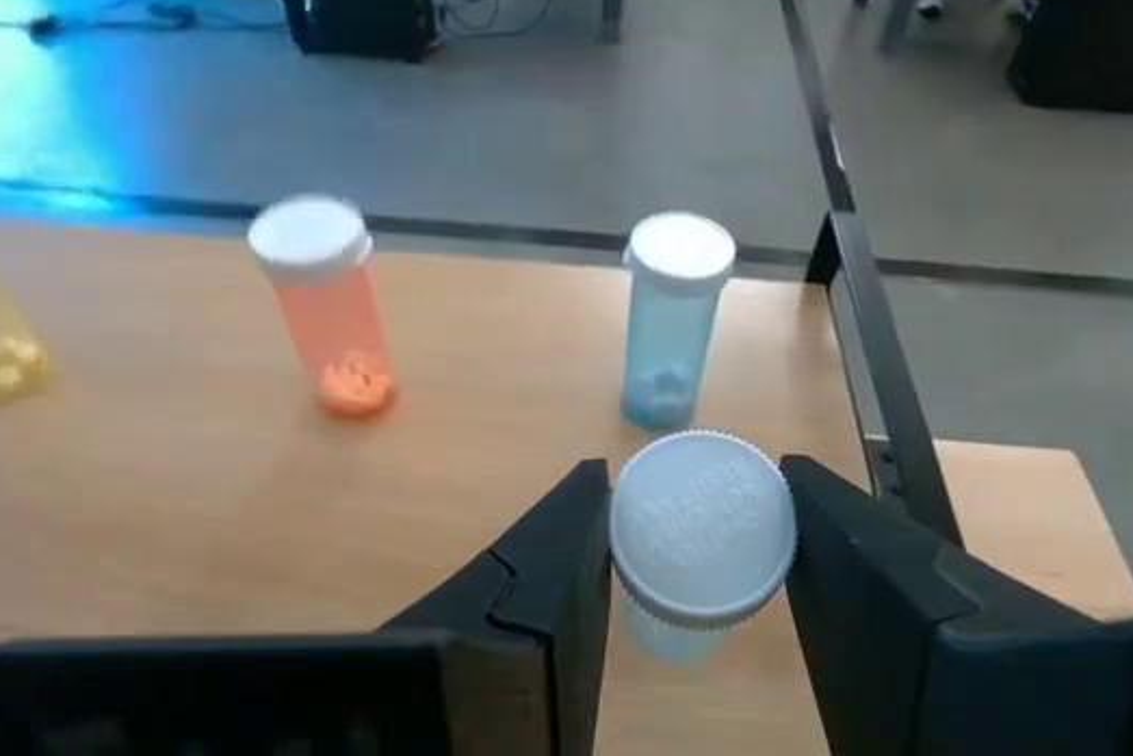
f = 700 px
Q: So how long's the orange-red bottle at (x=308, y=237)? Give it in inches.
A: ~2.6 in.
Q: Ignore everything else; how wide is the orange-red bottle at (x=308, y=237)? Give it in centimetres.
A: ~2.5 cm.
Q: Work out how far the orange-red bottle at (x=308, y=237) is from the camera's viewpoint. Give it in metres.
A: ~0.168 m.
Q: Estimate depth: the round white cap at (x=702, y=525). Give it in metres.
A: ~0.097 m.
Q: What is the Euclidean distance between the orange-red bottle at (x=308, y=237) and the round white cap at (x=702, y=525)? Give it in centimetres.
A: ~12.4 cm.
